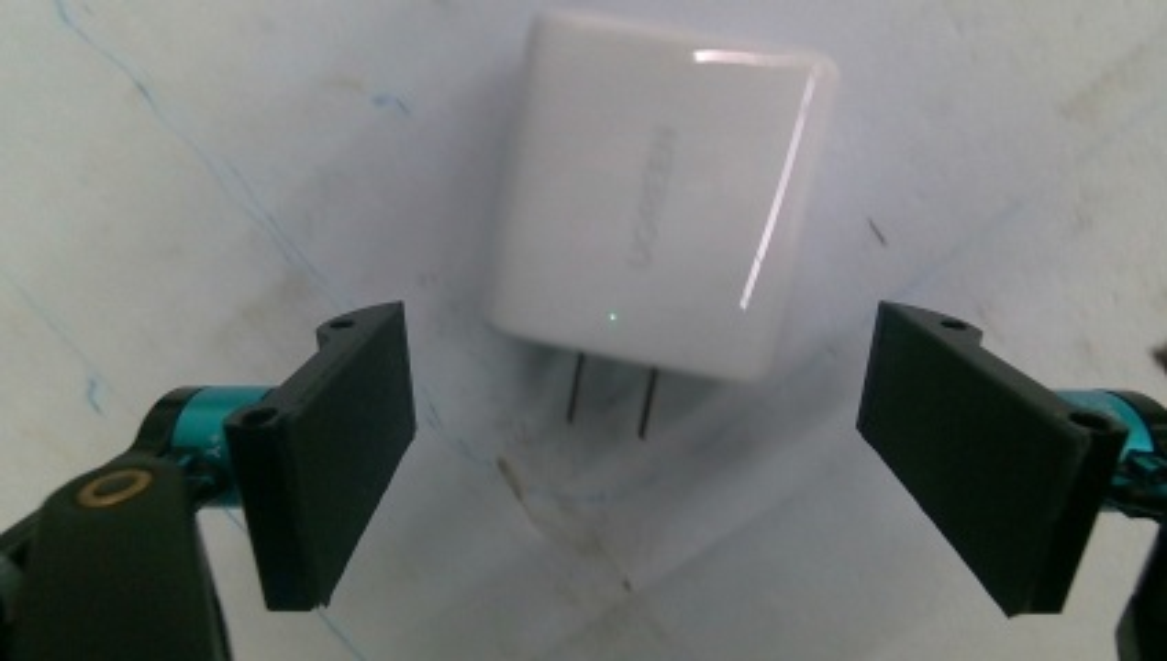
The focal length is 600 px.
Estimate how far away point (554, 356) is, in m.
0.118
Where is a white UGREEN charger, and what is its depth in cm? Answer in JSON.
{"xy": [670, 128], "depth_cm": 8.3}
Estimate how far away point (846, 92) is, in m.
0.107
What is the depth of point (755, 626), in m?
0.121
